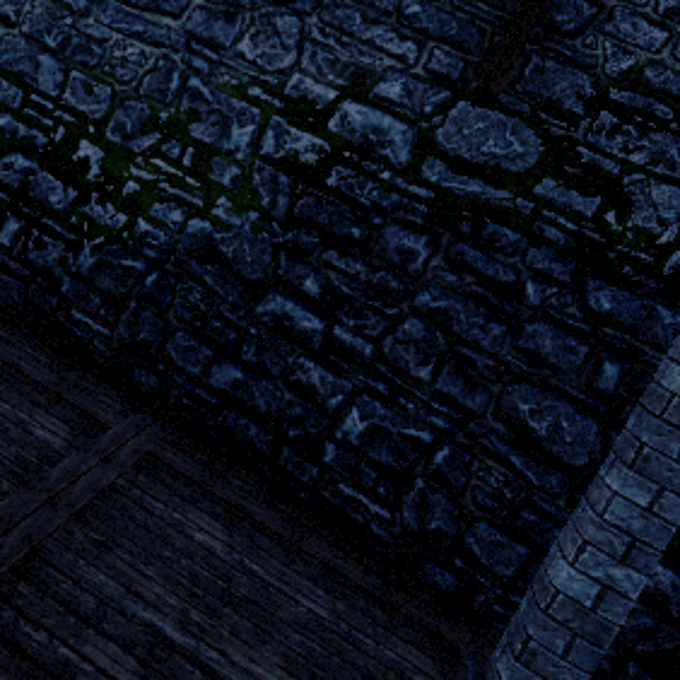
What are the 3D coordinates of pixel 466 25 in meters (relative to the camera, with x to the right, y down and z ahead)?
(1.10, -2.79, 6.74)

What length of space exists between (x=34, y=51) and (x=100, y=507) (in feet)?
15.4

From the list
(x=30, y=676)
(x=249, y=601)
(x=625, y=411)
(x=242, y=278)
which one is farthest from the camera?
(x=242, y=278)

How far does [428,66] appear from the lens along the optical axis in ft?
22.4

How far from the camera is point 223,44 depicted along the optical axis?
693 centimetres

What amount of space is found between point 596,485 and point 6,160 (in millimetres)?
5961

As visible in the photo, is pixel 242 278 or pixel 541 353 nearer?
pixel 541 353

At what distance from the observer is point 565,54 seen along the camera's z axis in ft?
22.0

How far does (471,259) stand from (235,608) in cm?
348

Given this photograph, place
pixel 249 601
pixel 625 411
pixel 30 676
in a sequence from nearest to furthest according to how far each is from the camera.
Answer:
pixel 30 676
pixel 249 601
pixel 625 411

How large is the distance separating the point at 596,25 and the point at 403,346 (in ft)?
10.4

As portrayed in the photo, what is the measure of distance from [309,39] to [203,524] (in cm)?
429

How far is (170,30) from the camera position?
22.8ft

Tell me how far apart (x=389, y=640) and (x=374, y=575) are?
2.47 ft

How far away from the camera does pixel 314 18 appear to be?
6828mm

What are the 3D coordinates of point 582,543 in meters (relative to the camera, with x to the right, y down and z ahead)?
(1.24, 1.03, 4.70)

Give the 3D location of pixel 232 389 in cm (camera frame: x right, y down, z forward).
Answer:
(-100, 42, 712)

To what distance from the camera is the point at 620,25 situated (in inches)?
262

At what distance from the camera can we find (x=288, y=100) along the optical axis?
22.8 ft

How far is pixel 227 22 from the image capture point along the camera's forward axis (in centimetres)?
690

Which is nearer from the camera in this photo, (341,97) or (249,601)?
(249,601)

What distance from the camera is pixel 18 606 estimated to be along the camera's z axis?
12.8 ft

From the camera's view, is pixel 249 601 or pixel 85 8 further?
pixel 85 8
